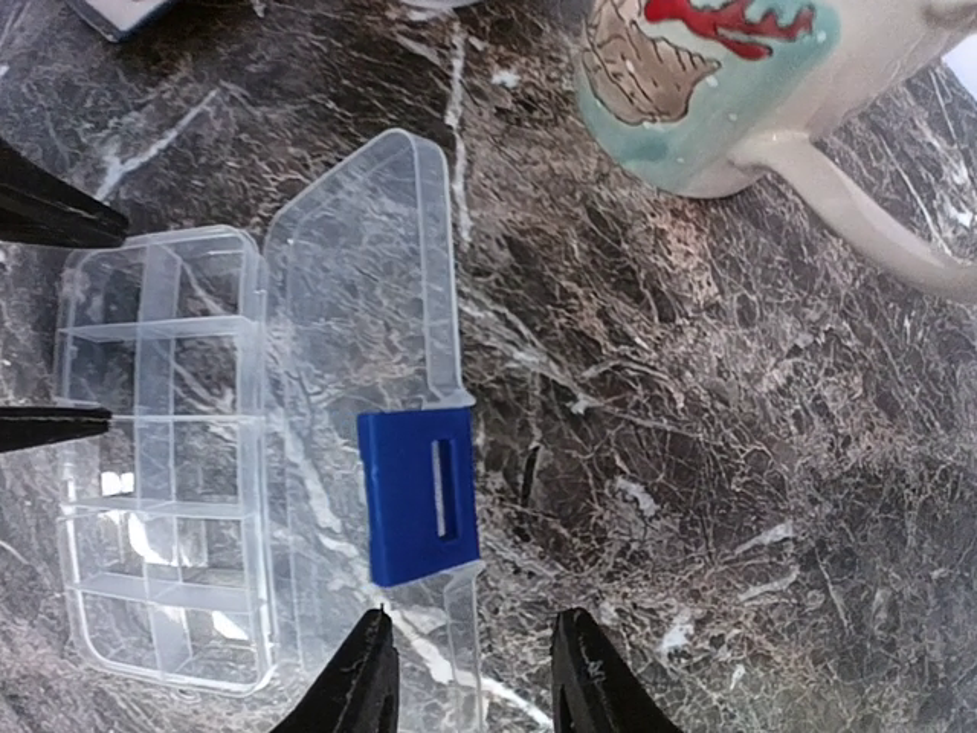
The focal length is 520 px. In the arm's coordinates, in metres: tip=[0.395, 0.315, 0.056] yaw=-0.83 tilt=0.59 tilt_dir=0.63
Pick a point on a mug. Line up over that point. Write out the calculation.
Mug: pixel (707, 95)
Spot straight below the gripper: (466, 579)
Offset right in the picture ≈ 0.052 m
Offset up in the picture ≈ 0.112 m
Picture right, in the arm's axes = (cos(yaw), sin(yaw)) = (cos(-0.83), sin(-0.83)) = (0.675, -0.738)
Picture up, in the arm's axes = (-sin(yaw), cos(yaw)) = (0.738, 0.675)
Move = offset right × picture right + offset up × picture up = 0.052 × (0.675, -0.738) + 0.112 × (0.738, 0.675) = (0.118, 0.037) m
Target = tip + move = (0.395, 0.315) + (0.118, 0.037) = (0.513, 0.352) m
Distance to move = √(0.118² + 0.037²) = 0.124 m
Lined up to begin with (within 0.02 m)? 0.124 ≥ 0.02, so no
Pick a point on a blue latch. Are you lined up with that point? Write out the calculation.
Blue latch: pixel (419, 454)
Spot straight below the gripper: (466, 579)
Offset right in the picture ≈ -0.009 m
Offset up in the picture ≈ 0.037 m
Picture right, in the arm's axes = (cos(yaw), sin(yaw)) = (cos(-0.83), sin(-0.83)) = (0.675, -0.738)
Picture up, in the arm's axes = (-sin(yaw), cos(yaw)) = (0.738, 0.675)
Move = offset right × picture right + offset up × picture up = -0.009 × (0.675, -0.738) + 0.037 × (0.738, 0.675) = (0.021, 0.032) m
Target = tip + move = (0.395, 0.315) + (0.021, 0.032) = (0.416, 0.347) m
Distance to move = √(0.021² + 0.032²) = 0.038 m
Lined up (within 0.02 m)? 0.038 ≥ 0.02, so no
